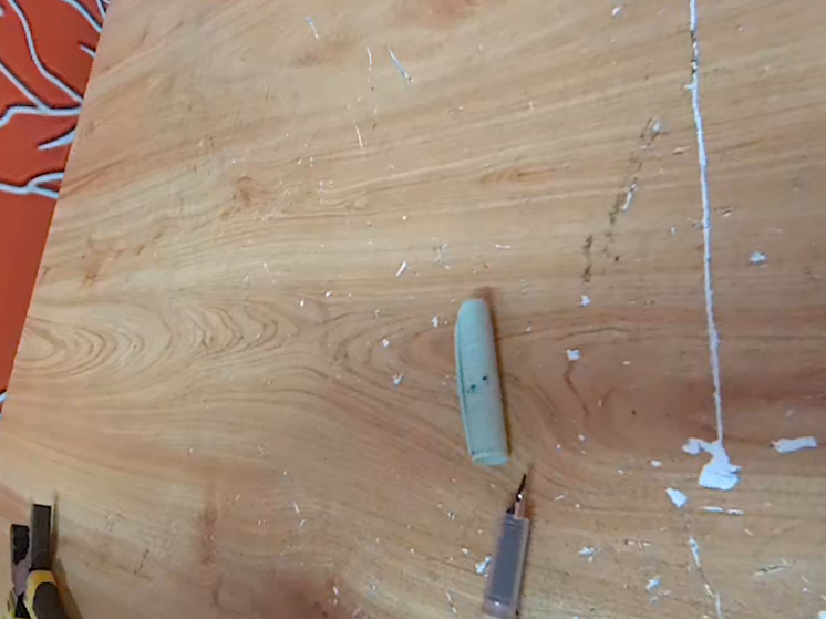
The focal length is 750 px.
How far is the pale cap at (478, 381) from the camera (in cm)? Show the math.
Physical size: about 6.0 cm
Edges: (468, 298), (490, 466)
Apparent size = sqrt((490 - 468)^2 + (466 - 298)^2) = 169 px
Depth = focal length * physical size / apparent size = 750 * 6.0 / 169 = 26.6 cm
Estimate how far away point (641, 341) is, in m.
0.243
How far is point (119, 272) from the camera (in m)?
0.537
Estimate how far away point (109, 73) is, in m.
0.654
